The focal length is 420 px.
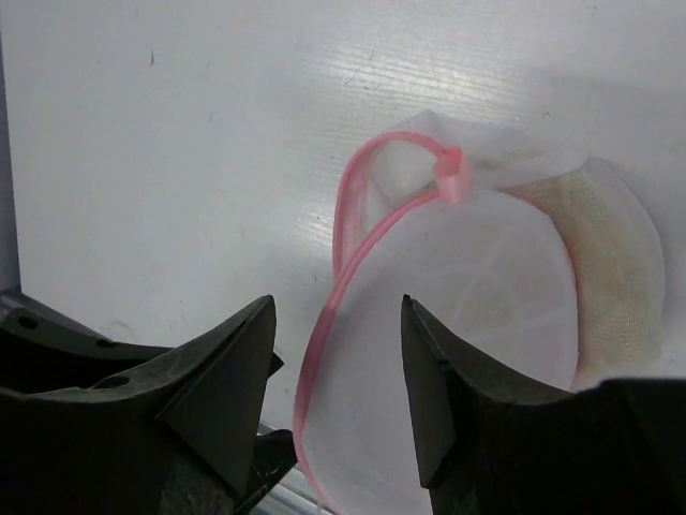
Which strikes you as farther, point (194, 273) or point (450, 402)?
point (194, 273)

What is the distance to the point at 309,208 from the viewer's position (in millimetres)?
337

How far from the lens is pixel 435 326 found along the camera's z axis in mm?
113

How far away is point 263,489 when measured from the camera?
15.6 centimetres

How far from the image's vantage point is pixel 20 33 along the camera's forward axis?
1.402 feet

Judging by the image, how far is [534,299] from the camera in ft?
0.808

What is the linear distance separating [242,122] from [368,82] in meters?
0.113

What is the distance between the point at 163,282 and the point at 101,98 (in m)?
0.188

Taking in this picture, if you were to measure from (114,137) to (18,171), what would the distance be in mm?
172

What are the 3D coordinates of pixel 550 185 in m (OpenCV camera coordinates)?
(0.122, -0.043, 0.257)

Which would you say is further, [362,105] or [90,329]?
[90,329]

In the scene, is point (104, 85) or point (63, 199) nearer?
point (104, 85)

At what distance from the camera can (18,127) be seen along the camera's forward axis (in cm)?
46.4

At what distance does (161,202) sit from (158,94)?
0.318 feet

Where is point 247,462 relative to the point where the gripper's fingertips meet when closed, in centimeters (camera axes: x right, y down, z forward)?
(-2.3, 3.7, -3.7)

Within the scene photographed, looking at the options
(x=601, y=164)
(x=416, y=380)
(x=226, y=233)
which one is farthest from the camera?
(x=226, y=233)

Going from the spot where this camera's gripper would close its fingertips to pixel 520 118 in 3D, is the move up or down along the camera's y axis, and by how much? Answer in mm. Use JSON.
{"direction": "up", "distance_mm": 104}

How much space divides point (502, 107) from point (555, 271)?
107 mm

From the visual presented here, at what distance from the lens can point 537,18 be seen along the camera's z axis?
0.245 metres

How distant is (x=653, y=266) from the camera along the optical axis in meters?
0.247

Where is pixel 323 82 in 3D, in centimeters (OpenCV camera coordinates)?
(-2.1, -12.7, 30.7)

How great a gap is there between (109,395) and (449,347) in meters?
0.069

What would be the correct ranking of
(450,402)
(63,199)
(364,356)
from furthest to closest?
1. (63,199)
2. (364,356)
3. (450,402)

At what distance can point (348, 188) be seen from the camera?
0.315 meters

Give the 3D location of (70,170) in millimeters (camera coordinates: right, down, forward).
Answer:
(-301, -91, 445)

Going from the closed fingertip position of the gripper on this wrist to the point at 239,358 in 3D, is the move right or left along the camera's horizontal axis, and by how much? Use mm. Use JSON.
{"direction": "left", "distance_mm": 22}

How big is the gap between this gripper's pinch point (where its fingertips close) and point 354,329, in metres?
0.042
